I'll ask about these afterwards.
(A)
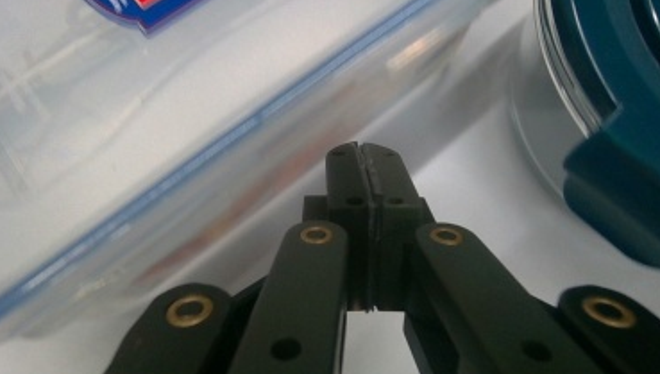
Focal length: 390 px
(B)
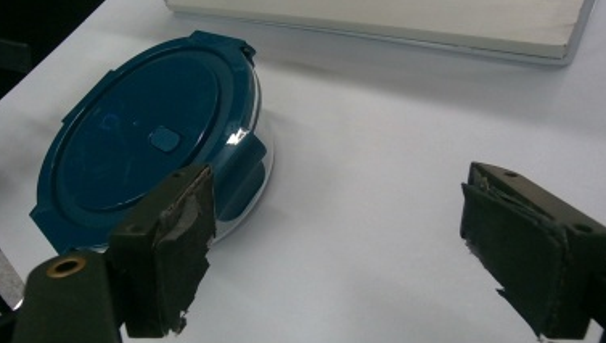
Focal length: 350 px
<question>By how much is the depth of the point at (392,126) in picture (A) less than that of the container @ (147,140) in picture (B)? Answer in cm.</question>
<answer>3.3 cm.</answer>
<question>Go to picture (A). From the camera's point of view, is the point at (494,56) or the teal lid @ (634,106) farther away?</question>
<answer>The point at (494,56).</answer>
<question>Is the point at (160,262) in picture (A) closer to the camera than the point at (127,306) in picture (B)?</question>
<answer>No.</answer>
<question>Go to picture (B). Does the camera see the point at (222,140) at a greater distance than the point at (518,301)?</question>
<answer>Yes.</answer>
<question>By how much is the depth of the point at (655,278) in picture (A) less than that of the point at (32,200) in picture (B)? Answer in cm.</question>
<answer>18.0 cm.</answer>
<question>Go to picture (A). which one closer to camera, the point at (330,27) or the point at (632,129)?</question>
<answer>The point at (632,129).</answer>
